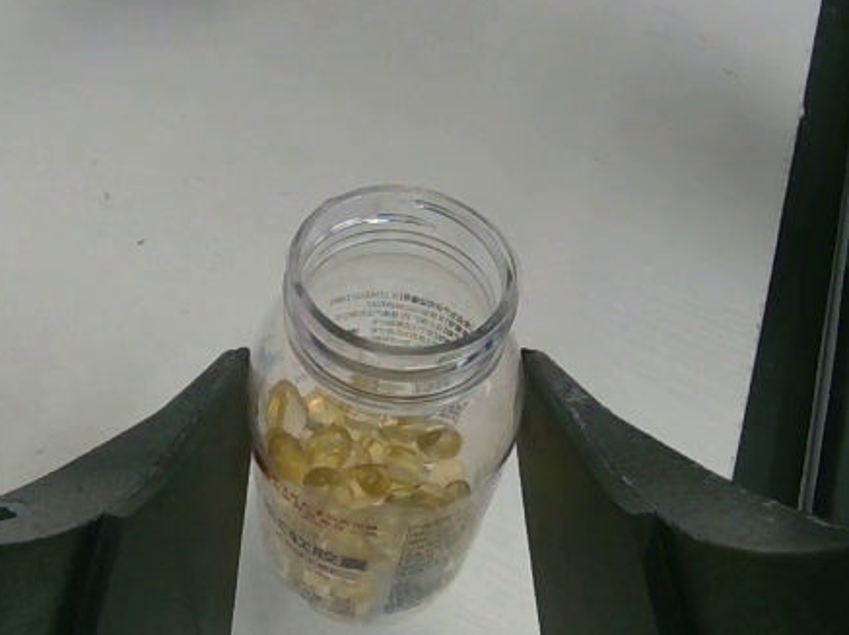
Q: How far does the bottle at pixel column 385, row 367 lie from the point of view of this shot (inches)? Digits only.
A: 4.6
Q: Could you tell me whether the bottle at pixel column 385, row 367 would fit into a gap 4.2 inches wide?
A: Yes.
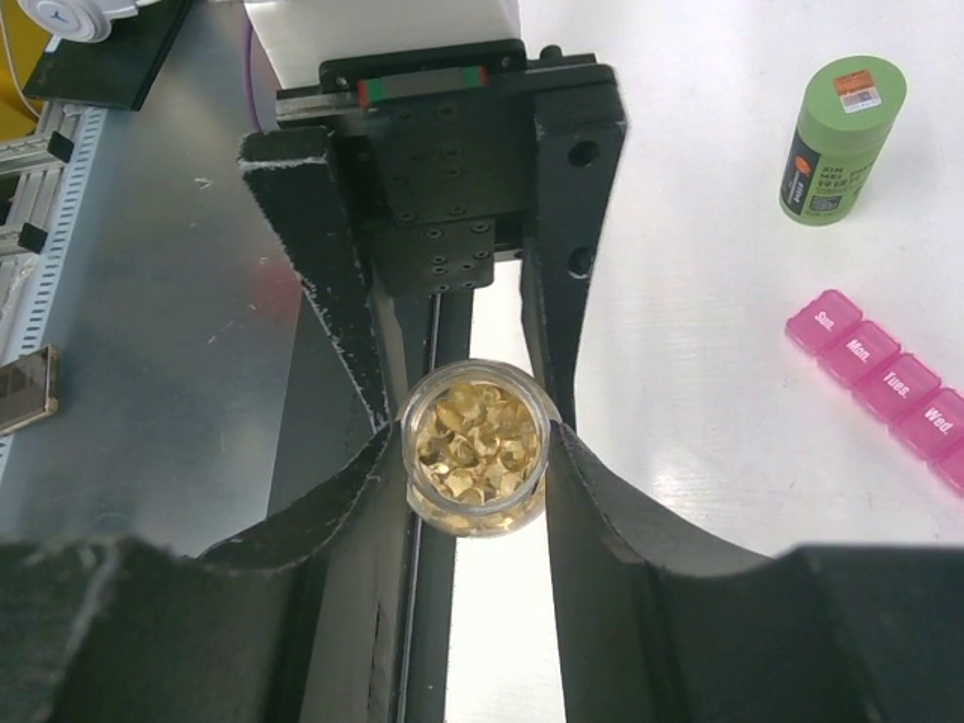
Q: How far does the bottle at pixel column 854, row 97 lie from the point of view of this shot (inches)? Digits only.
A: 12.6
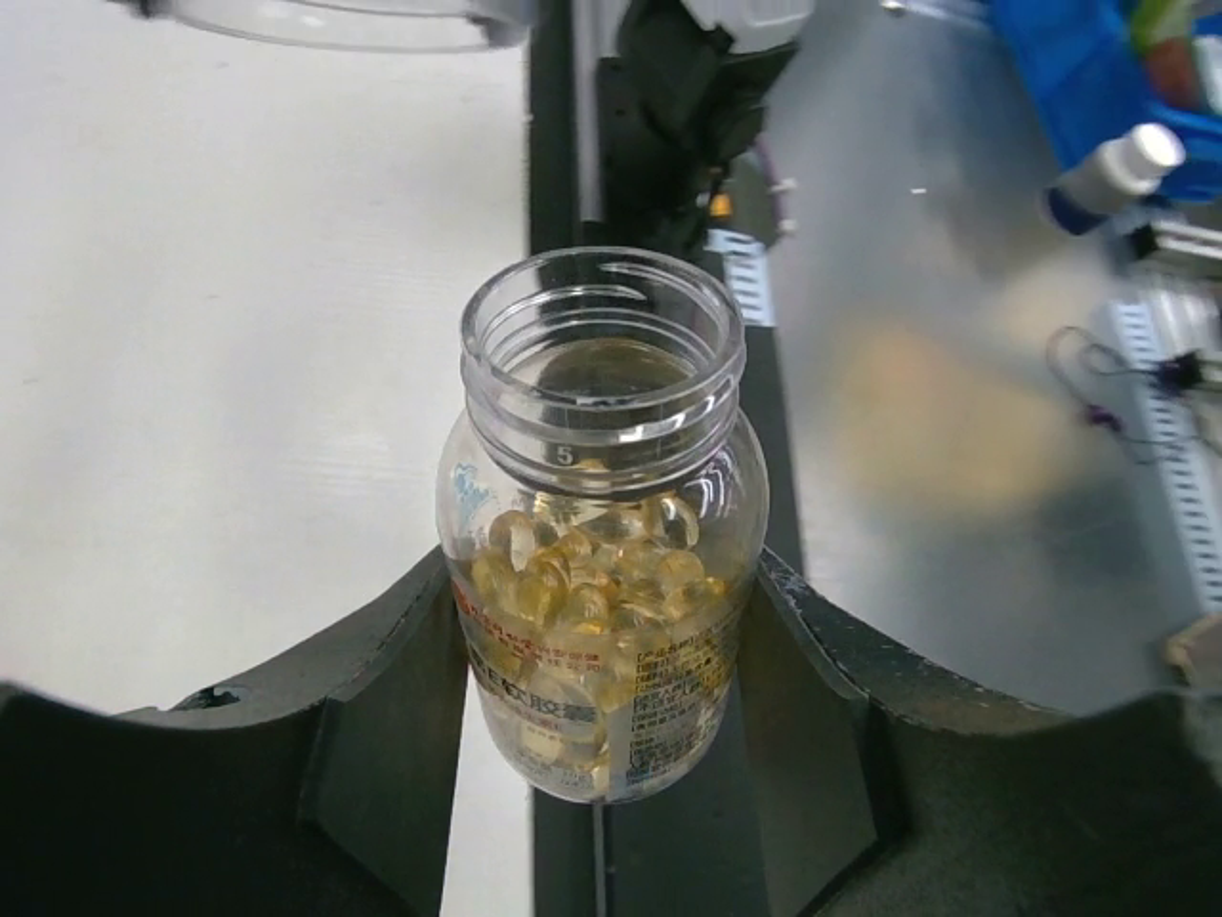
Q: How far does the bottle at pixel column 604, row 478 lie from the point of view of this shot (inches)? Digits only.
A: 3.7
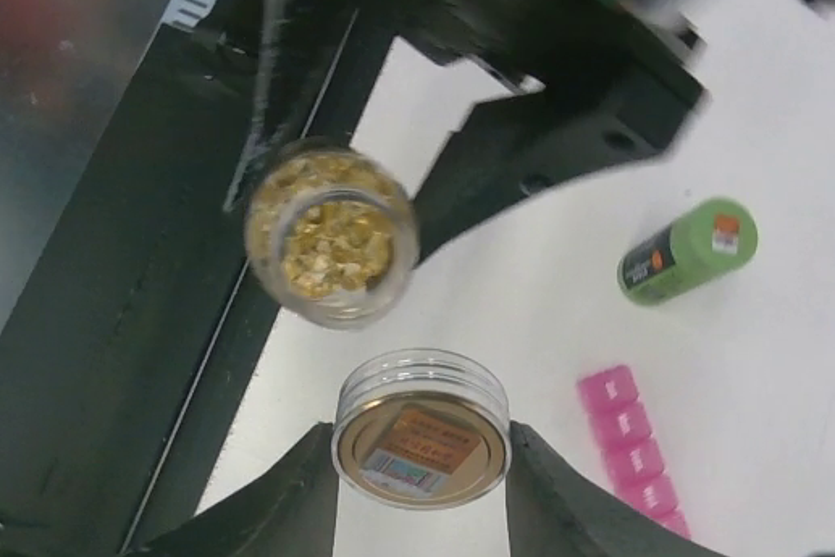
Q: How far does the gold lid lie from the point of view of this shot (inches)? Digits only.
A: 5.5
